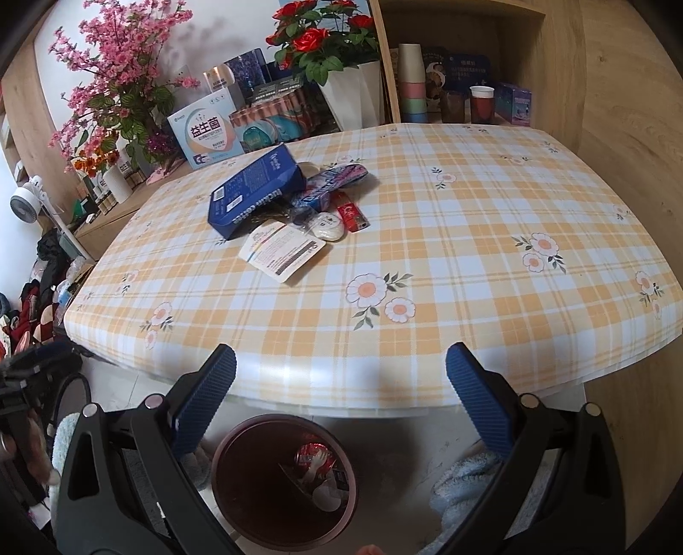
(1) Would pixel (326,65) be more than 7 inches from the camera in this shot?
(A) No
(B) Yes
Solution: B
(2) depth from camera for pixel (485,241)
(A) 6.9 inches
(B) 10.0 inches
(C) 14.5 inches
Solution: B
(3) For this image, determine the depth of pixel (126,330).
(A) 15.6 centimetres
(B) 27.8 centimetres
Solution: B
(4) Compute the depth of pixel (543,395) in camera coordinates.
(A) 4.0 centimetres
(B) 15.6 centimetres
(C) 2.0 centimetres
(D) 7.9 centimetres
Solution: B
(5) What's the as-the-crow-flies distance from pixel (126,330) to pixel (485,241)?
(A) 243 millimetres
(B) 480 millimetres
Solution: B
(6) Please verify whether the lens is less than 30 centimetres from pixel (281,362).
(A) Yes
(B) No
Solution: A
